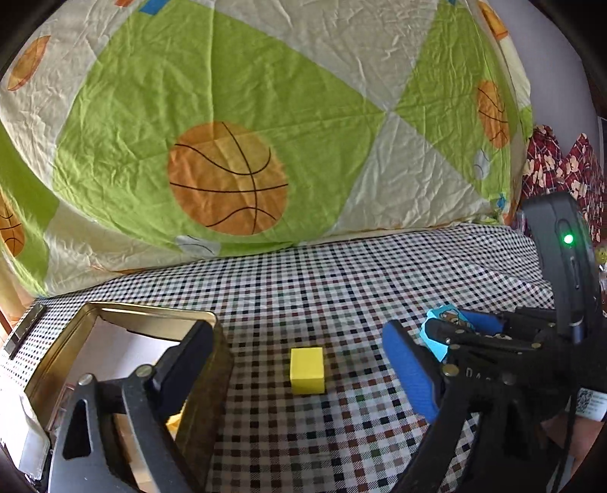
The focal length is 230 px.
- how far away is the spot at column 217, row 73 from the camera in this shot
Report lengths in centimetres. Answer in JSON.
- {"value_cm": 20.2}
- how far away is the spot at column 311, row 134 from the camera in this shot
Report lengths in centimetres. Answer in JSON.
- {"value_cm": 26.7}
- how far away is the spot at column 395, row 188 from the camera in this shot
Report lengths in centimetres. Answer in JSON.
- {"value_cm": 32.9}
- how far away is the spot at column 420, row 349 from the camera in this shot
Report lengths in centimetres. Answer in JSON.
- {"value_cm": 8.3}
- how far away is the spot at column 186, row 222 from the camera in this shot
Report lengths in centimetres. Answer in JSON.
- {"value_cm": 28.8}
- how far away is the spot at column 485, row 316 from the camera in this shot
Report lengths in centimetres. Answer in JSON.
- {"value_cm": 14.2}
